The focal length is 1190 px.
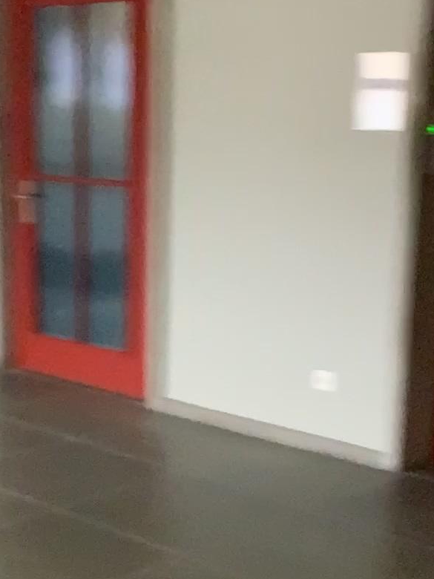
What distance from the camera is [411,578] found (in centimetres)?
384

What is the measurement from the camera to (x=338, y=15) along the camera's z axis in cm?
506

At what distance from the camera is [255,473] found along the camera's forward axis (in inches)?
193

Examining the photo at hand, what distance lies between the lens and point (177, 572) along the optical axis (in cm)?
383
